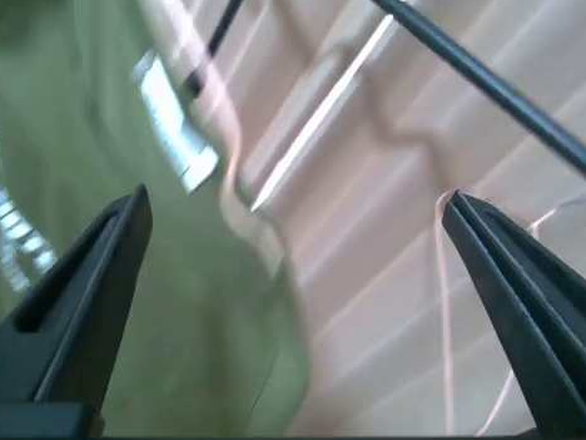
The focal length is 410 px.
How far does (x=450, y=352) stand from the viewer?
757mm

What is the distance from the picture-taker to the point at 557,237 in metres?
0.622

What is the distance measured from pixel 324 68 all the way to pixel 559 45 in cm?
34.8

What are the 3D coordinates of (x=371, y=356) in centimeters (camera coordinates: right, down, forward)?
(16.4, 28.8, 86.6)

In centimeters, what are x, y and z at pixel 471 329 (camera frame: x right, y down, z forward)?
(31.1, 19.1, 72.6)

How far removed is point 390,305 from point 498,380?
0.719 ft

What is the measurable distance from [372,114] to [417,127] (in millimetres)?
80

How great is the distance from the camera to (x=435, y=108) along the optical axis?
2.146ft

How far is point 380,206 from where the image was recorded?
76.0cm

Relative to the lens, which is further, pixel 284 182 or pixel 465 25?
pixel 284 182

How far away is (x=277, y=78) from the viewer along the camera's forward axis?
76.8 centimetres

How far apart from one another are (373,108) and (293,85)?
15.2 cm

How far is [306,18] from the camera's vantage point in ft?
2.314

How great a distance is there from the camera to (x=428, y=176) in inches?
27.08

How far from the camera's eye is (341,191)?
2.599 ft

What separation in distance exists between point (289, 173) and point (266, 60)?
224mm

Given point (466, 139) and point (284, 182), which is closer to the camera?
point (466, 139)

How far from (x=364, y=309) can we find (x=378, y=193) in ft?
0.812

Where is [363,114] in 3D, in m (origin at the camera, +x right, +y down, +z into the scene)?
(0.122, -0.182, 0.718)

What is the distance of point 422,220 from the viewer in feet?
2.349

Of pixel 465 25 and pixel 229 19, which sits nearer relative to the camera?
pixel 465 25
